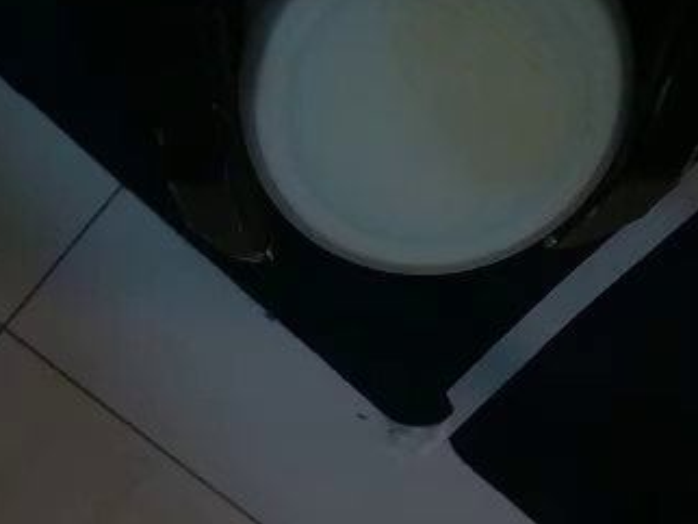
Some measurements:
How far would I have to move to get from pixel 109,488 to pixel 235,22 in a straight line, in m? ~0.886 metres.
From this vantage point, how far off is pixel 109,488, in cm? ~88.3 centimetres.
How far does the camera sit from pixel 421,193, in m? ~0.078 metres.
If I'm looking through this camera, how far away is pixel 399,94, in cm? ~7.4 centimetres.
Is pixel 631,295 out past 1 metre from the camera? No.
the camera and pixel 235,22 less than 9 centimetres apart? Yes.
